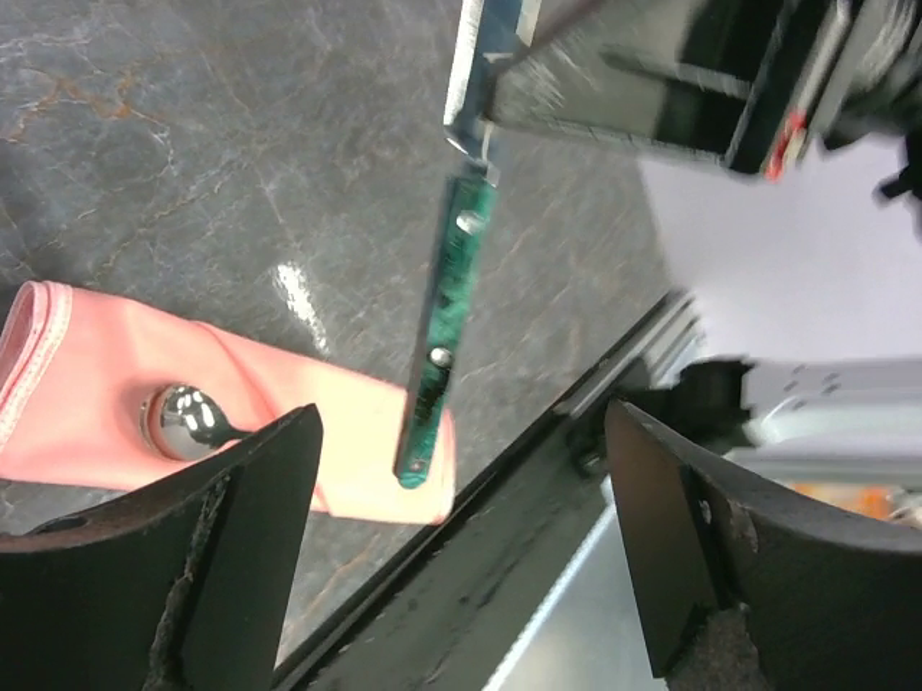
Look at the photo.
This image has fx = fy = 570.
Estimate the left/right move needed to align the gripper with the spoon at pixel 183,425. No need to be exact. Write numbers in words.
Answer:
Thirteen centimetres left.
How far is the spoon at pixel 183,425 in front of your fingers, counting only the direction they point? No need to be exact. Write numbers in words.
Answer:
Six centimetres.
